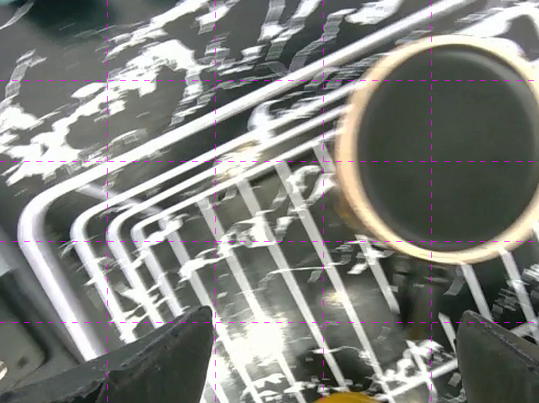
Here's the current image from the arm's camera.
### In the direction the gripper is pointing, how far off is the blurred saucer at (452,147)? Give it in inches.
3 in

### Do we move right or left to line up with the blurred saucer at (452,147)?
right

